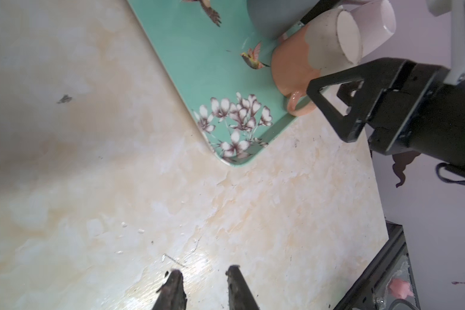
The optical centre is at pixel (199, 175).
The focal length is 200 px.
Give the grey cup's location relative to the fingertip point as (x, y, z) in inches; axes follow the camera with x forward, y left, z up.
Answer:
[7.5, -4.0, 10.1]
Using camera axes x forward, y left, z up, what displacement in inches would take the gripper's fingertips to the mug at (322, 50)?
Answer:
[6.3, -6.0, 7.6]
